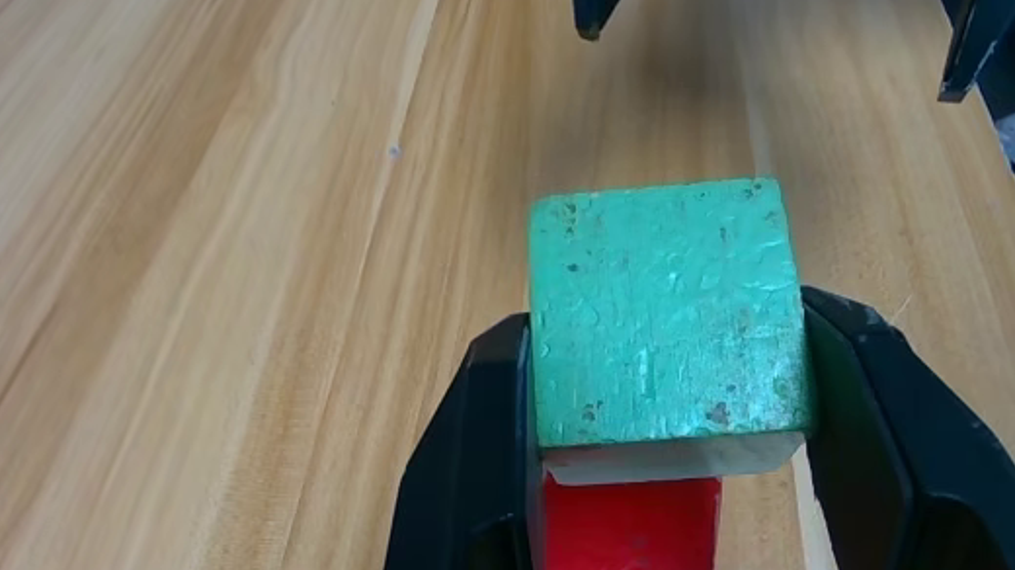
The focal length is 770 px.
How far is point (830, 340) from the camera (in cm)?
10.3
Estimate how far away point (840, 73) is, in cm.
31.0
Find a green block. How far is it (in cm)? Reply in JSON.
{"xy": [668, 315], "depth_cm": 11.1}
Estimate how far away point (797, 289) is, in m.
0.111
